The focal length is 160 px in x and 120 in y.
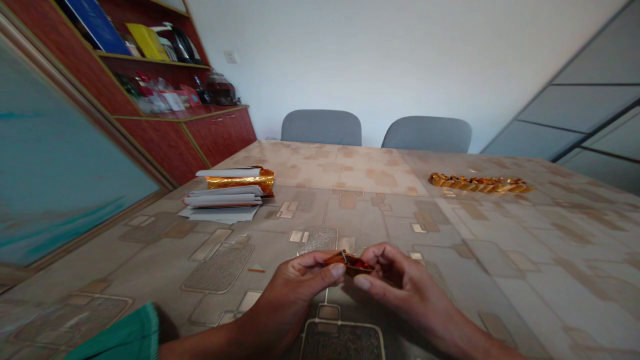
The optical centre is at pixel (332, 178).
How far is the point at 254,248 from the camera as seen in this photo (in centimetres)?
26.6

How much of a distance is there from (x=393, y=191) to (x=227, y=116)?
1526mm

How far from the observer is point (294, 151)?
635mm

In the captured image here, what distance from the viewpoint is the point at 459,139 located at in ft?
2.48

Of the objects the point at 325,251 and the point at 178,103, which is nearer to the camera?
the point at 325,251

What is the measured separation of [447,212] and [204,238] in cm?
50.8

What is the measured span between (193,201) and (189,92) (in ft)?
5.21

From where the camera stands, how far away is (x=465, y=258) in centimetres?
27.1

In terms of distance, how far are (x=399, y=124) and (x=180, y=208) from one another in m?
0.86

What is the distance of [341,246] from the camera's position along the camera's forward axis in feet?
0.91

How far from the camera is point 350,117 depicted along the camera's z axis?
2.540ft

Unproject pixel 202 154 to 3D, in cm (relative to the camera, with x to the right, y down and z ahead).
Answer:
(-93.3, -22.7, 112.8)

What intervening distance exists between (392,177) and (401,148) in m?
0.34

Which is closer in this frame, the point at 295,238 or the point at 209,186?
the point at 295,238

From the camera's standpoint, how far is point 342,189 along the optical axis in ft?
1.40

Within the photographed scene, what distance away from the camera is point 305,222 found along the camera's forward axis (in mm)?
321

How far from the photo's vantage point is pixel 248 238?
0.926 feet

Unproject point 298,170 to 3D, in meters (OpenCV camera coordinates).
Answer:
(-0.109, -0.032, 0.506)

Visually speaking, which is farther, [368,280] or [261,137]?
[261,137]

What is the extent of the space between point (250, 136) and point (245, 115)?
264 millimetres

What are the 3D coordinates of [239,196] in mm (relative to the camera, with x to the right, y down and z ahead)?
(-185, 49, 314)

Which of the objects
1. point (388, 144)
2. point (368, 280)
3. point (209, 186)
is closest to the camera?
point (368, 280)

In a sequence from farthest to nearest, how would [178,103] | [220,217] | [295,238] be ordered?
1. [178,103]
2. [220,217]
3. [295,238]
